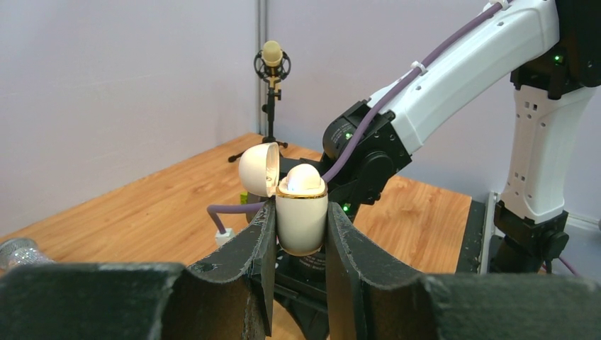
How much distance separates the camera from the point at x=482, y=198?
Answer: 80 centimeters
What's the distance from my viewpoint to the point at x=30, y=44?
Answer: 50 centimeters
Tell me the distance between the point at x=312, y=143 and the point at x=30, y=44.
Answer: 70 centimeters
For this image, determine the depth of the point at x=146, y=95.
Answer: 70 centimeters
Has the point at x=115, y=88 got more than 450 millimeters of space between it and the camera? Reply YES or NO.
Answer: YES
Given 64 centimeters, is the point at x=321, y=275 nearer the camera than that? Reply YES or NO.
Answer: YES
